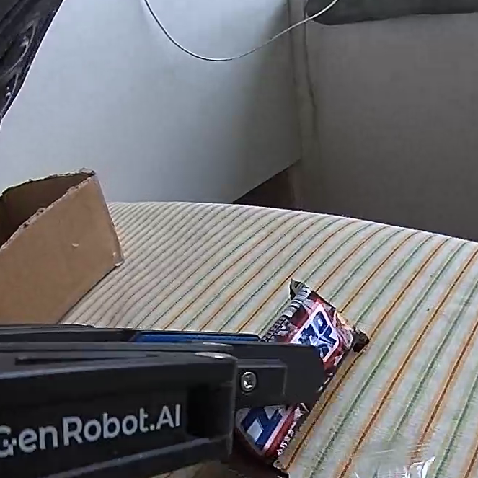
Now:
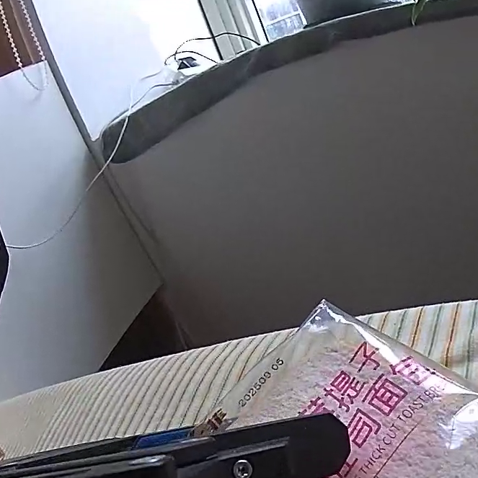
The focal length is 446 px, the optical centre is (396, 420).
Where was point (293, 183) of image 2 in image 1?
out of view
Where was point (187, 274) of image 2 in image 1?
[335, 161]
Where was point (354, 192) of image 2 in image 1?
out of view
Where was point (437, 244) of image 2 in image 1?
out of view
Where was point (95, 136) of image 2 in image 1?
out of view
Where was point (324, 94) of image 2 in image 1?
out of view
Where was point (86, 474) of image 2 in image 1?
on the gripper
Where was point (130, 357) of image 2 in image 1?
hidden
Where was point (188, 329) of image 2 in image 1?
hidden
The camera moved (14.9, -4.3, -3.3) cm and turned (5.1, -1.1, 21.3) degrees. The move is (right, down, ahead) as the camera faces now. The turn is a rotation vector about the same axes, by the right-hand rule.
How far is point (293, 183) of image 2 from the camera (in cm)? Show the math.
Match in image 1: out of view, so can't triangulate
Depth by eye ≈ 55.3 cm
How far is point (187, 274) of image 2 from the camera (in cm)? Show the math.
Match in image 1: (335, 161)
Lens distortion: too large to triangulate
Depth by eye ≈ 70.5 cm
